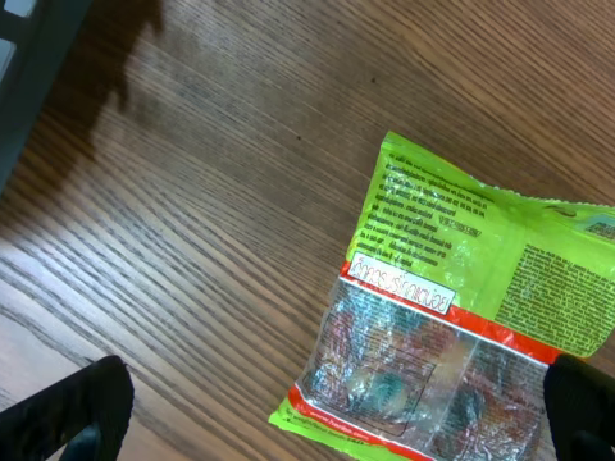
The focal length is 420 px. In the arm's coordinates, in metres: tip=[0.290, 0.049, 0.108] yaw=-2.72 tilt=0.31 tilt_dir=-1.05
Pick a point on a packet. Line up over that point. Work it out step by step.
Packet: at (491, 275)
Where the gripper would land: (346, 270)
Offset right in the image ≈ 0.065 m
Offset up in the image ≈ 0.001 m
Image right, in the arm's axes = (cos(yaw), sin(yaw)) = (cos(-2.72), sin(-2.72)) = (-0.912, -0.409)
Image up, in the arm's axes = (-sin(yaw), cos(yaw)) = (0.409, -0.912)
Move = offset right * image right + offset up * image up = 0.065 * (-0.912, -0.409) + 0.001 * (0.409, -0.912) = (-0.059, -0.027) m
Goal = tip + move = (0.290, 0.049) + (-0.059, -0.027) = (0.231, 0.022) m
Distance to move = sqrt((-0.059)^2 + (-0.027)^2) = 0.065 m
Lined up already (within 0.02 m)? 0.065 >= 0.02, so no
